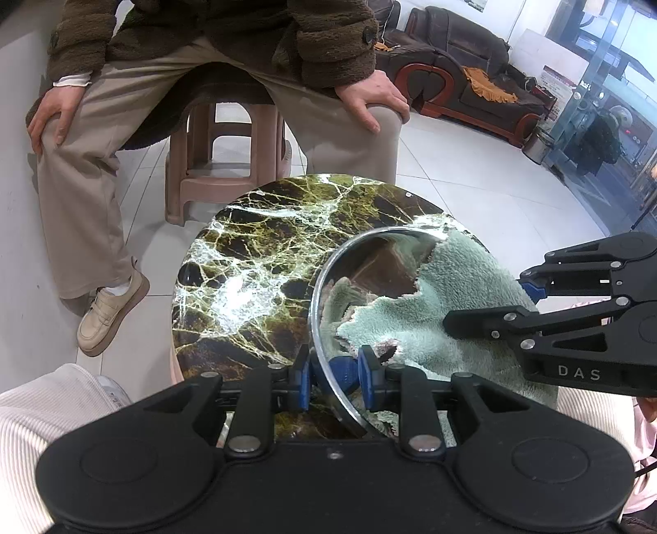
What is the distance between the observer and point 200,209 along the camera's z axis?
2.908ft

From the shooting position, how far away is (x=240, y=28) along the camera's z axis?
15.73 inches

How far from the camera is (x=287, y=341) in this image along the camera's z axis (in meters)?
0.185

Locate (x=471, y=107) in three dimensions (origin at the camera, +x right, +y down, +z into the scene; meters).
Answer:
(0.982, -1.264, 1.808)

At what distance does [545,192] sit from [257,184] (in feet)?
6.426

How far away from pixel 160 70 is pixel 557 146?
2903 millimetres

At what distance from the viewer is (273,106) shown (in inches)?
24.95

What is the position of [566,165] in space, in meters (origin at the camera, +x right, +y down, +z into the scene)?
(2.075, -1.044, 2.032)

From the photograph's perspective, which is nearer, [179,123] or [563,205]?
[179,123]

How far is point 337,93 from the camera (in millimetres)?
437

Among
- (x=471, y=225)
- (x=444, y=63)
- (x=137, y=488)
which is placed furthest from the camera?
(x=444, y=63)

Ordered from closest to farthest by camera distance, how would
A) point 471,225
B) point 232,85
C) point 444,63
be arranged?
point 232,85 < point 471,225 < point 444,63

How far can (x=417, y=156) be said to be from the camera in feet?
4.667

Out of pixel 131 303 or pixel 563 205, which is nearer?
pixel 131 303

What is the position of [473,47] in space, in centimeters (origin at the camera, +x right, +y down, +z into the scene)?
(111.6, -190.5, 175.3)

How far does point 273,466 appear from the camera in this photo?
0.051 m

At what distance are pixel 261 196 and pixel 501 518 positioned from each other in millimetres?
268

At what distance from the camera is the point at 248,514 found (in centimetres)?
3.8

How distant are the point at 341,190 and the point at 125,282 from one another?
1.962ft

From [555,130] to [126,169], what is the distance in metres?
3.024

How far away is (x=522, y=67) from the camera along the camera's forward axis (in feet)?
6.238

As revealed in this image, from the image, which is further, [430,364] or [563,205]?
[563,205]

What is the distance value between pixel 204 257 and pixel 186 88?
53.3 cm
